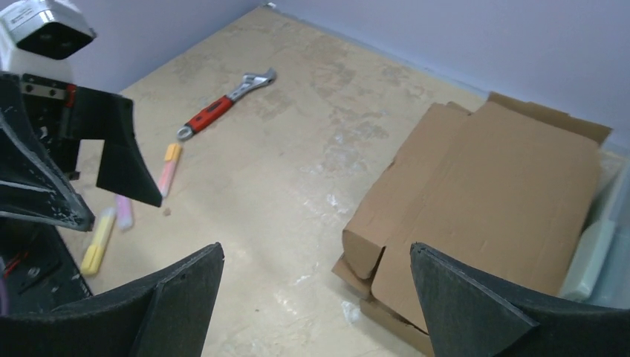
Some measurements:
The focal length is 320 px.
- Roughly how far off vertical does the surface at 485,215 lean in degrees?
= 87
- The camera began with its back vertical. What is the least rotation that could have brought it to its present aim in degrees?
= 54
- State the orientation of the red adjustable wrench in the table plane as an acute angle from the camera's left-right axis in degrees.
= 43
